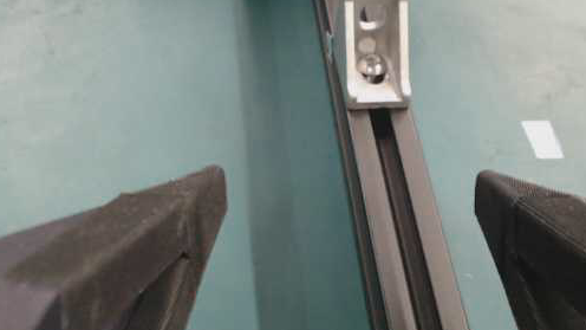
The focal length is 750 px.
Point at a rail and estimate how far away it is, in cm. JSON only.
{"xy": [401, 231], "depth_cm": 19.1}
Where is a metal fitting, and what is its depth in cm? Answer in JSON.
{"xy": [377, 40], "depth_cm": 22.5}
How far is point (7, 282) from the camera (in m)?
0.097
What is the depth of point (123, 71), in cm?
26.5
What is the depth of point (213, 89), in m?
0.264
